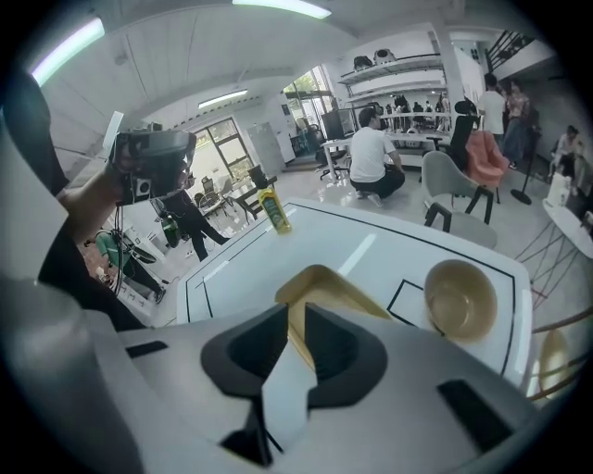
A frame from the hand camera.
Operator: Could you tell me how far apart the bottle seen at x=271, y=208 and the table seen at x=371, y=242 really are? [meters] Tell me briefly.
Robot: Estimated: 0.27 m.
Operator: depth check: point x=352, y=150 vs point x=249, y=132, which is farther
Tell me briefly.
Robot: That's point x=249, y=132.
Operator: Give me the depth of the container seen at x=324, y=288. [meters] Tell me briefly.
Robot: Close to 0.24 m.
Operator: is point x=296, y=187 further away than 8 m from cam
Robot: No
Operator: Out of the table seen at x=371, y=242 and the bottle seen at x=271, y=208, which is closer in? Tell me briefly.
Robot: The table.
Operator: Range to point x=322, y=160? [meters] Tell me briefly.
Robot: Maybe 2.68 m.
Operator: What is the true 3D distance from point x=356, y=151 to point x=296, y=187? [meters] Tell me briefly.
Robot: Approximately 1.94 m.
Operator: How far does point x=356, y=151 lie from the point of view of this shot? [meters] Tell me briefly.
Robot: About 1.35 m from the camera.
